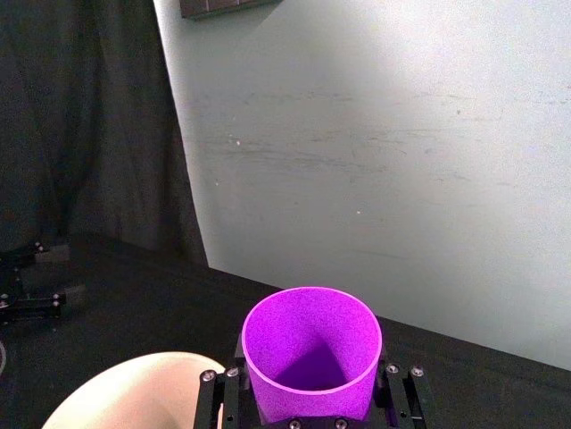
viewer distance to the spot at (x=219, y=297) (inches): 20.9
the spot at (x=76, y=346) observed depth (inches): 17.3
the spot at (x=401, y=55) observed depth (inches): 24.7
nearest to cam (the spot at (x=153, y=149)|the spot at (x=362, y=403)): spot at (x=362, y=403)
